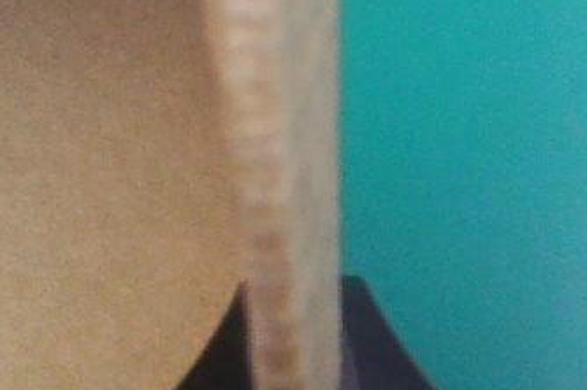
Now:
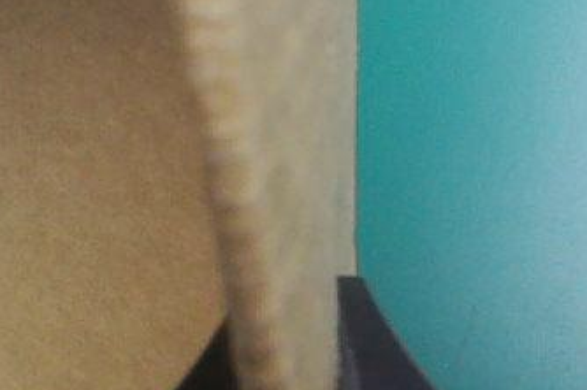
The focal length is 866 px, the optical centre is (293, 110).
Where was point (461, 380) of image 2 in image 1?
out of view
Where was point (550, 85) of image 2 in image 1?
out of view
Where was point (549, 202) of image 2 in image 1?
out of view
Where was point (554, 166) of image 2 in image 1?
out of view
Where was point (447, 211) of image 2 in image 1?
out of view
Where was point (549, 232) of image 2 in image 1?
out of view
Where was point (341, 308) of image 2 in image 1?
on the gripper
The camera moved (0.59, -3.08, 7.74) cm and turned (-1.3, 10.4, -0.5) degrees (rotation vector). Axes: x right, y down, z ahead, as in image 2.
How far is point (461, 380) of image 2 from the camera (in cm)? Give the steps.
In image 1: out of view, so can't triangulate
Depth by eye: about 37.8 cm
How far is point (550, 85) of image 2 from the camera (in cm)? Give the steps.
In image 1: out of view, so can't triangulate
Depth by eye: about 42.9 cm
